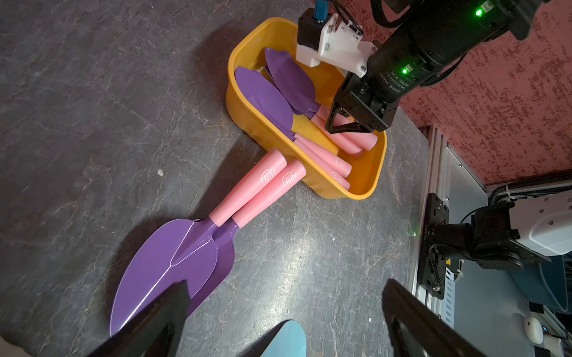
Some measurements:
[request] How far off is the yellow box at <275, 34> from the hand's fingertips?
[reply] About 306 millimeters from the yellow box at <275, 34>.
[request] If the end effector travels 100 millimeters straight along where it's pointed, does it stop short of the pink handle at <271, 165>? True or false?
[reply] True
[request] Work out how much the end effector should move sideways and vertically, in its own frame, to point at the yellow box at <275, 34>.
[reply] It's 12 millimeters to the left and 129 millimeters up.
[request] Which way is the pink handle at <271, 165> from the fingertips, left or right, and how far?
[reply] Around 14 millimeters to the left.
